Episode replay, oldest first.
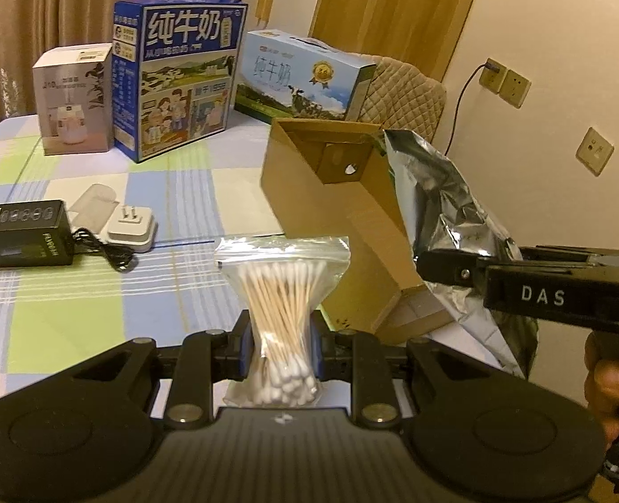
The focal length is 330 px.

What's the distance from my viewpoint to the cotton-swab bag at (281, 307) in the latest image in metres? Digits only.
0.151

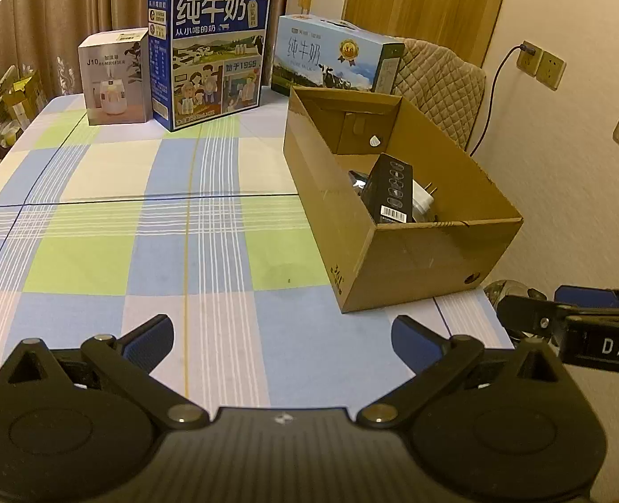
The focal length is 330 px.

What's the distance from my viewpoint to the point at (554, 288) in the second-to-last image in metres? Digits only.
0.105

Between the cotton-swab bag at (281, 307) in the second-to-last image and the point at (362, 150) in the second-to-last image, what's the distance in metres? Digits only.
0.497

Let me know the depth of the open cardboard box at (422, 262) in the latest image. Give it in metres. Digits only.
0.331

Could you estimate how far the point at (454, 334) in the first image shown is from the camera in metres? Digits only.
0.435

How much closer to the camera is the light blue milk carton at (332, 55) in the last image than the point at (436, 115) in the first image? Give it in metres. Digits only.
0.331

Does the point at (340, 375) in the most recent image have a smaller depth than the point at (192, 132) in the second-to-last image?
Yep

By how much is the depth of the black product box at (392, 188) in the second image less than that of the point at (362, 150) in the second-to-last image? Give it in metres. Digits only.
0.236

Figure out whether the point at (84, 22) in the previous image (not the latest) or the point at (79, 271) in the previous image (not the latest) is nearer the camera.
point at (79, 271) in the previous image (not the latest)

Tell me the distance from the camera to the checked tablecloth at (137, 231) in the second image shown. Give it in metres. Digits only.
0.398

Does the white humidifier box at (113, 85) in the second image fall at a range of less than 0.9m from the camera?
Yep

